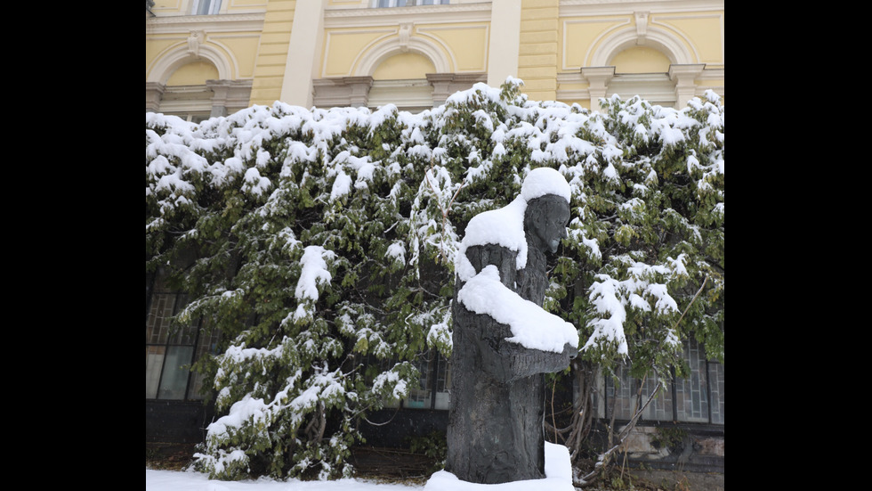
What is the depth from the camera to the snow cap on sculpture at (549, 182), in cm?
301.2
